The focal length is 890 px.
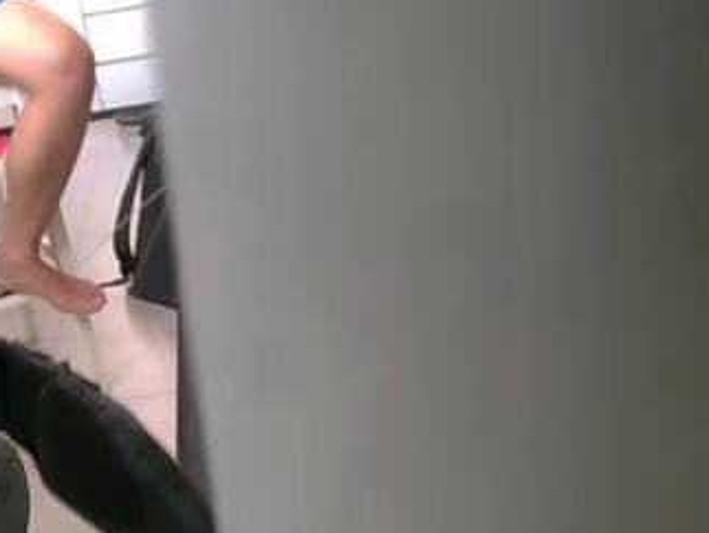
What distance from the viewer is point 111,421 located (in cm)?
17.8

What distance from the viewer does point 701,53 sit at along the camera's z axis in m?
0.122

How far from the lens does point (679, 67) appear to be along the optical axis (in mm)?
123

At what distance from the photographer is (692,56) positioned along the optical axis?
0.401 ft

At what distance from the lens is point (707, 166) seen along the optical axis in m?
0.121

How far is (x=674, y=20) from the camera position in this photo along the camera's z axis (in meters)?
0.123

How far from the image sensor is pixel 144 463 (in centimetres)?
17.7

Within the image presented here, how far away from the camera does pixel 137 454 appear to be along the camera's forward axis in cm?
17.7
